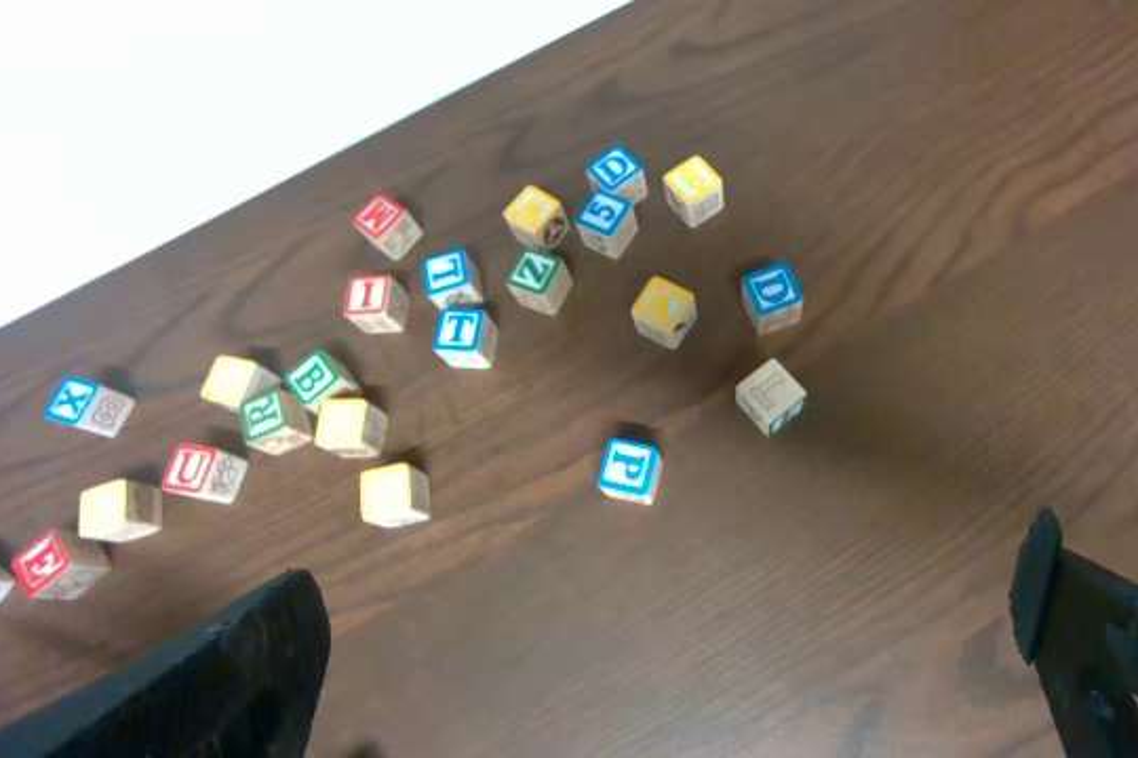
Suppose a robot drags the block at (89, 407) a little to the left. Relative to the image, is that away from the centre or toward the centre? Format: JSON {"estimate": "away from the centre"}
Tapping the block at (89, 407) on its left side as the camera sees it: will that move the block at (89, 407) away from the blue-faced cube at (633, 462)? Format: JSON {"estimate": "no"}
